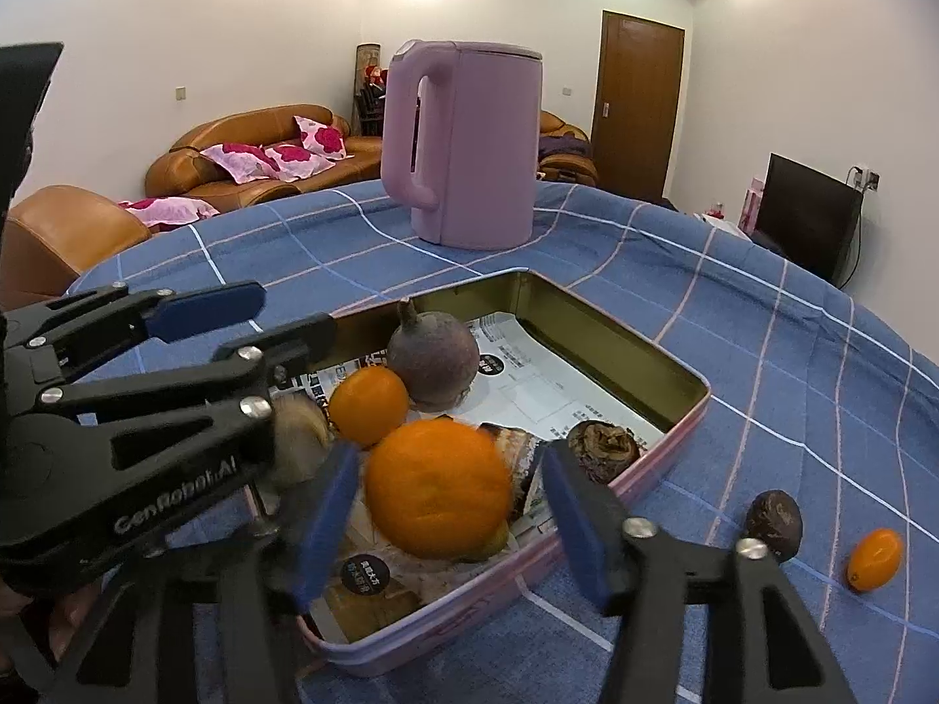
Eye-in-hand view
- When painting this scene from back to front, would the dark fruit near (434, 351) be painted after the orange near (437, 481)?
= no
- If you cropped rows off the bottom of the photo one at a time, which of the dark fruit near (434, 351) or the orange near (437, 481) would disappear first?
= the orange
